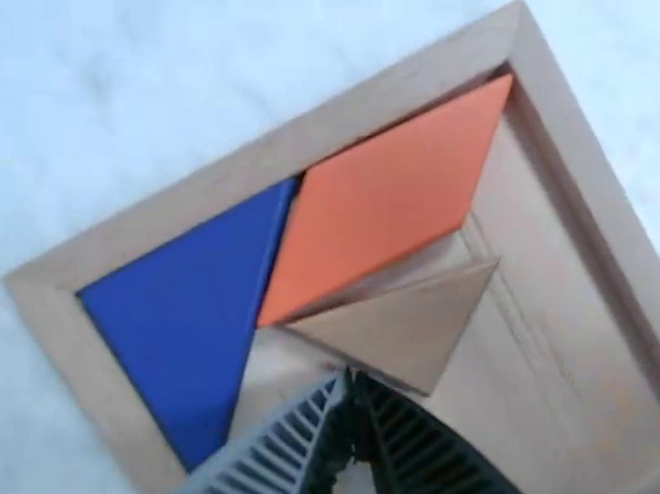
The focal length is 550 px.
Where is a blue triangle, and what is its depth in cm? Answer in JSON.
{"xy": [176, 327], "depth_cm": 11.6}
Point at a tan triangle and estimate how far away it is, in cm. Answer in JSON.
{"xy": [394, 322], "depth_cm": 12.0}
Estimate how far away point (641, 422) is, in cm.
13.0
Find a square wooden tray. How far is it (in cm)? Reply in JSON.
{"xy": [602, 217], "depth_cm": 12.5}
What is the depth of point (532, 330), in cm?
12.7
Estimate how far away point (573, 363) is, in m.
0.13
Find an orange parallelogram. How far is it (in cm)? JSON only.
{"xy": [383, 194], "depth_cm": 11.7}
